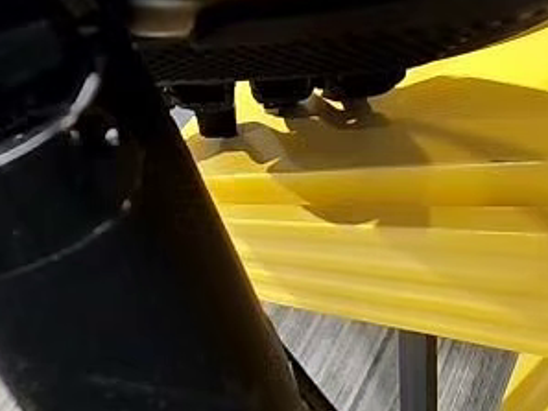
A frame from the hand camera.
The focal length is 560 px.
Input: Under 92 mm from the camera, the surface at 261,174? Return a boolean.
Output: false
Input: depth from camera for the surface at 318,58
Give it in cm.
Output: 7.3
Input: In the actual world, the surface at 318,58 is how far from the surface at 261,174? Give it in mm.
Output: 85
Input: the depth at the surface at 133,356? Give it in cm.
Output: 6.2
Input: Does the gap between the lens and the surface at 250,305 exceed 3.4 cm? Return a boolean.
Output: true
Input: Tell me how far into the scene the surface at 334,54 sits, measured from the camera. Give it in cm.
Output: 7.2
